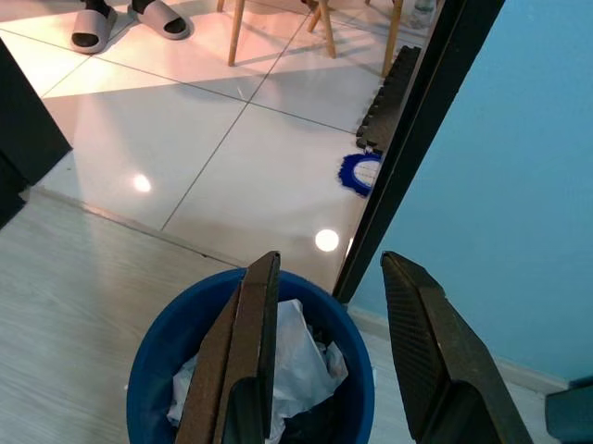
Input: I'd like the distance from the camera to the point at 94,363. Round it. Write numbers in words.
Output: twenty-nine inches
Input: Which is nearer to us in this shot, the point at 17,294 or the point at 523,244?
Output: the point at 523,244
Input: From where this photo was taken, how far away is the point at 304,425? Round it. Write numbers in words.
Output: twenty-one inches
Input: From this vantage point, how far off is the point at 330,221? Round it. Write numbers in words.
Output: thirty-seven inches
